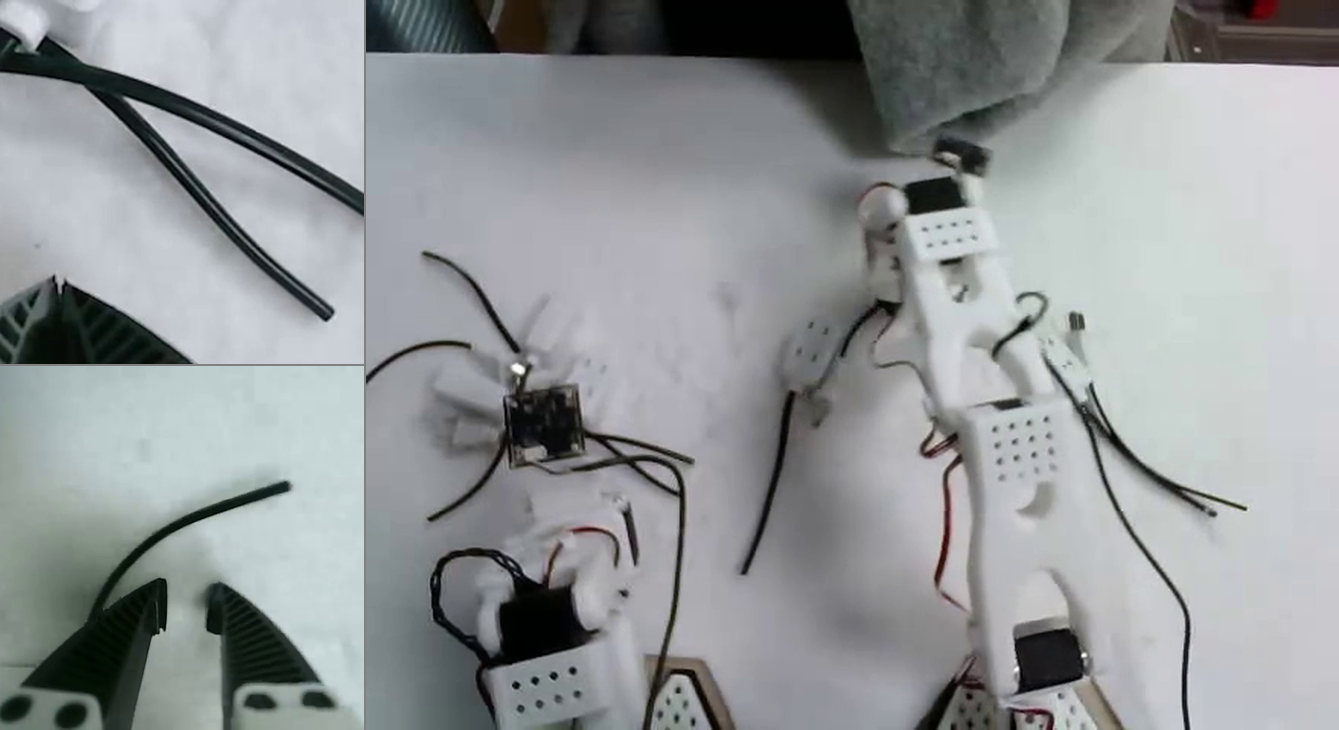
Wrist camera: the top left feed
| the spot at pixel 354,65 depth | 6.1 inches |
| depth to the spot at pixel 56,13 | 5.1 inches |
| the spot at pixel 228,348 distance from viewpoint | 5.6 inches |
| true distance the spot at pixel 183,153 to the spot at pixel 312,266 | 1.5 inches |
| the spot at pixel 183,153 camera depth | 5.8 inches |
